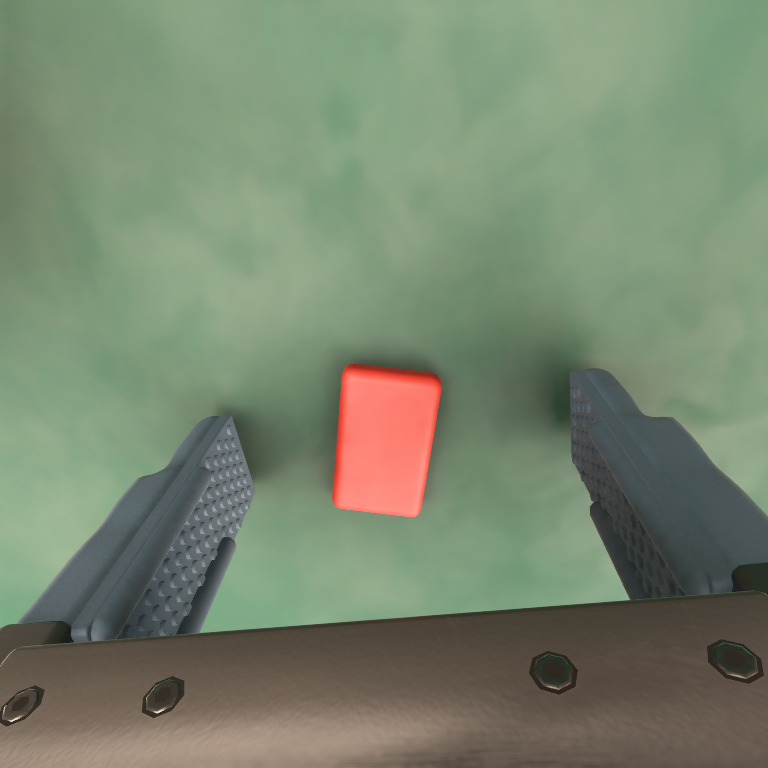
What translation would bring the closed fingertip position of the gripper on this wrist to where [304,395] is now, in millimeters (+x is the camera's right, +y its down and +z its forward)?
(-29, -12, 3)

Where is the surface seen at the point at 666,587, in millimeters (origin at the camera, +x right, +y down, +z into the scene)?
(48, 35, 89)

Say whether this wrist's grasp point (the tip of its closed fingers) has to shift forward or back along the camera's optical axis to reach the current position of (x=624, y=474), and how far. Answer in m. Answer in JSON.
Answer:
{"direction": "back", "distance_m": 0.053}

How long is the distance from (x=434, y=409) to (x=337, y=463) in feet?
0.11

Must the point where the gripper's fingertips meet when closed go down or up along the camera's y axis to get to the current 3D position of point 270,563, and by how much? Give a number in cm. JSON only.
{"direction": "down", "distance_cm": 4.8}

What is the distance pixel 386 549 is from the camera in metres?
0.18

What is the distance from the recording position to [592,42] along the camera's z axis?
116 millimetres

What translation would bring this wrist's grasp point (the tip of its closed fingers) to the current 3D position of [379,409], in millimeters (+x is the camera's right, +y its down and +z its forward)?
(-6, -8, -6)

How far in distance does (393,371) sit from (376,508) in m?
0.04

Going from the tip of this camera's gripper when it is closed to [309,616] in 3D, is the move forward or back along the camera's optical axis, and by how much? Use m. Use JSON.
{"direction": "forward", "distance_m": 0.041}

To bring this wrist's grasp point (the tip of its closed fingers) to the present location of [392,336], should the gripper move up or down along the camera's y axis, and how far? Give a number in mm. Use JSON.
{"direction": "up", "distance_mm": 28}

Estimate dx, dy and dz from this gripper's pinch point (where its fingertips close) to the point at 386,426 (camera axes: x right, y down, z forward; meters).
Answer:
(-0.004, -0.003, -0.004)

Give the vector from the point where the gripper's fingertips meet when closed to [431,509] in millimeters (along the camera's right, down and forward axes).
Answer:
(10, 26, 18)

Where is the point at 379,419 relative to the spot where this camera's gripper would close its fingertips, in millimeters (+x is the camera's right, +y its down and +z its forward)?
(-6, -5, -4)

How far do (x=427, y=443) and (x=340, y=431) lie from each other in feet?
0.08

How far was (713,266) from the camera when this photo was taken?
0.13m

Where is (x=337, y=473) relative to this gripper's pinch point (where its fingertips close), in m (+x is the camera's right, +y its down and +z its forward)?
(-0.019, 0.012, 0.005)

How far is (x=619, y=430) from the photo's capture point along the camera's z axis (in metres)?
0.11

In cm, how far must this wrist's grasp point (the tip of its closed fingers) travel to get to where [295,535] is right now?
5.6

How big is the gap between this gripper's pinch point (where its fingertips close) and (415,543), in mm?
46
